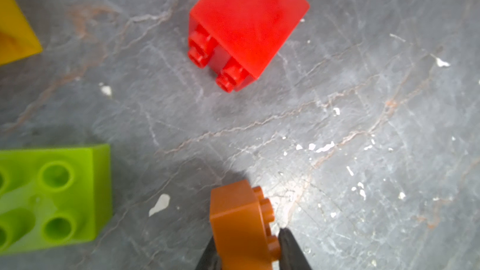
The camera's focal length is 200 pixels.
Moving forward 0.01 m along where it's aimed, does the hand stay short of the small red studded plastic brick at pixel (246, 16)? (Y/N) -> Y
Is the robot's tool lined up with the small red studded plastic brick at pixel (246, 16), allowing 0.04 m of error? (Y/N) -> N
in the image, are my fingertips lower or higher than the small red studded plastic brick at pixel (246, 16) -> lower
